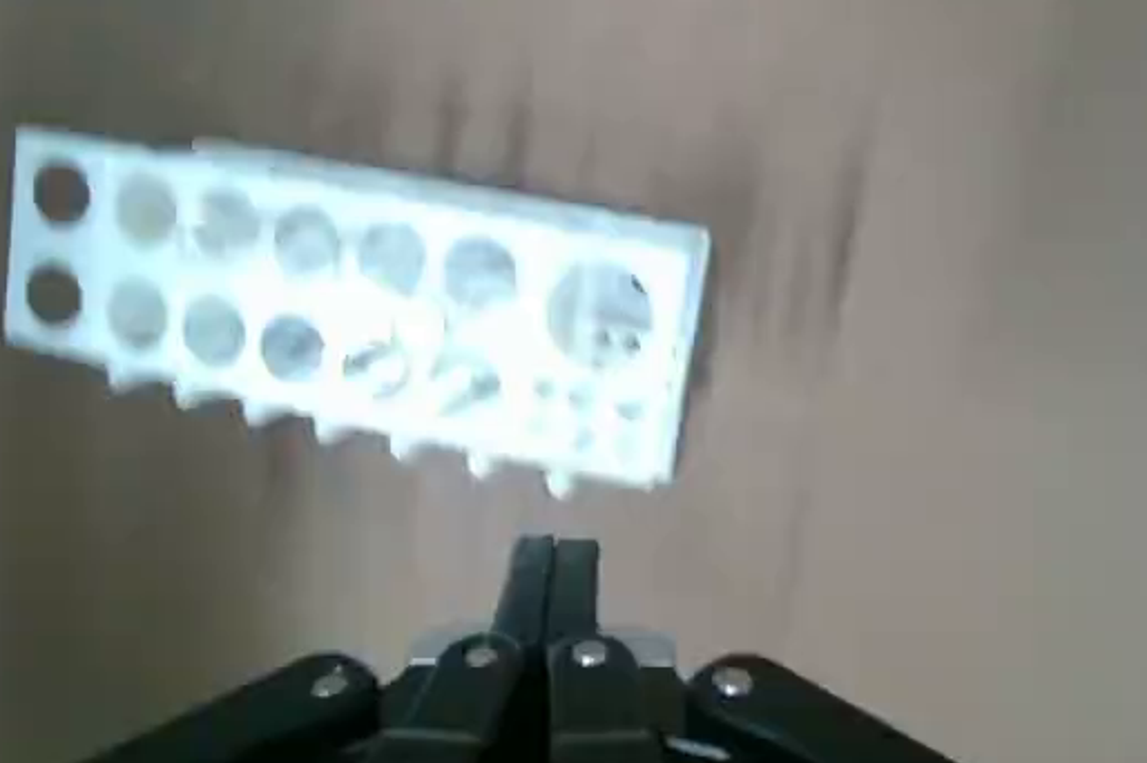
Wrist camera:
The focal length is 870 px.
[request] What's the span of the rack along its longest direction?
1. 50.2 cm
2. 23.8 cm
3. 106.2 cm
[reply] 2. 23.8 cm
